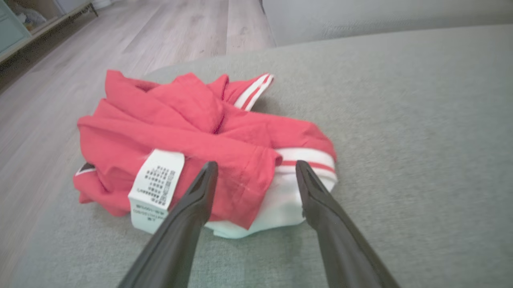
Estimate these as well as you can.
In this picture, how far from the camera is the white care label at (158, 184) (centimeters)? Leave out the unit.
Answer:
11.3
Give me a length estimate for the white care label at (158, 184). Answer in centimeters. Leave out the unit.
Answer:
5.3
